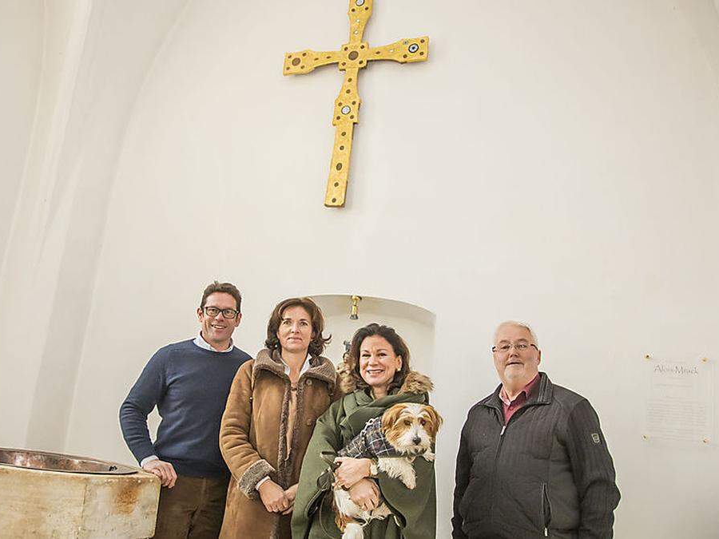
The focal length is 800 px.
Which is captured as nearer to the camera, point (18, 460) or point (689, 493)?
point (18, 460)

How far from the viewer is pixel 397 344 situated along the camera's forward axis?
10.3ft

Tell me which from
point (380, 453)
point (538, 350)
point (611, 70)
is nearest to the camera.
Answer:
point (380, 453)

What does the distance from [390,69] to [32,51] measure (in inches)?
92.0

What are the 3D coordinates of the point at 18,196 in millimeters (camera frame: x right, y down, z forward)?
(-2213, -472, 5111)

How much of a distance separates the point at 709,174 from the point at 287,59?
8.82 ft

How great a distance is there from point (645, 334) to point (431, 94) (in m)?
1.92

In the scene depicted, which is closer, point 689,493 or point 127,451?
point 689,493

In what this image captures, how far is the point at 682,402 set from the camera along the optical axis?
13.2 feet

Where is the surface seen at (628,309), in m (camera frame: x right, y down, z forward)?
(1.40, 0.21, 4.23)

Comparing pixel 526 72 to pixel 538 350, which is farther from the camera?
pixel 526 72

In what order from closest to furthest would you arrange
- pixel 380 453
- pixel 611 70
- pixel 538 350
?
pixel 380 453
pixel 538 350
pixel 611 70

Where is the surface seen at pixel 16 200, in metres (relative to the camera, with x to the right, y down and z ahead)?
(-2.22, -0.45, 5.10)

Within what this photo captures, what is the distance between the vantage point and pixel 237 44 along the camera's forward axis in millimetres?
5533

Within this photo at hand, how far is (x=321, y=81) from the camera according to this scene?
5244 millimetres

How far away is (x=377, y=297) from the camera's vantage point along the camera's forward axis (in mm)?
4668

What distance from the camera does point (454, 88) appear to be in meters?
4.91

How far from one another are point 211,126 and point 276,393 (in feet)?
8.58

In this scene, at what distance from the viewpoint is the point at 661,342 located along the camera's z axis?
414 centimetres

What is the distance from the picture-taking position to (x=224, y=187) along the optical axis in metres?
5.22

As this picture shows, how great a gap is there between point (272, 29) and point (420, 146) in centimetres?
146

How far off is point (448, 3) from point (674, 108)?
1.55m

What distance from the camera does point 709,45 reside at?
4.48 m
